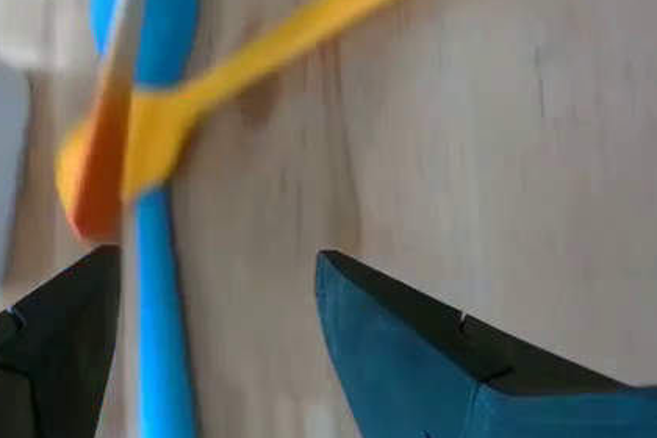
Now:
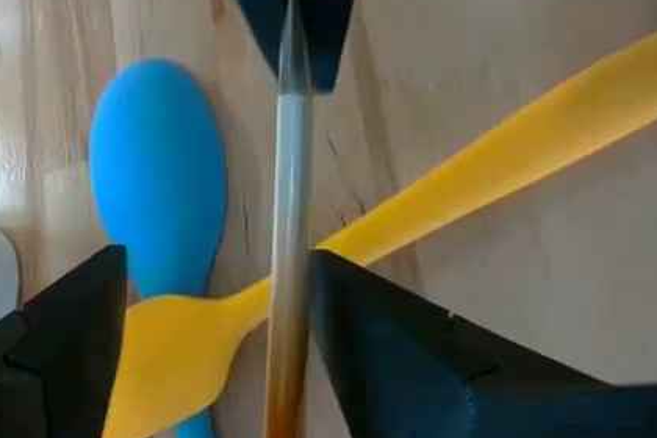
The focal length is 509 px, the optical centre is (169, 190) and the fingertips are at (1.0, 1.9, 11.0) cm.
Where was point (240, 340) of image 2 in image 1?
[194, 119]
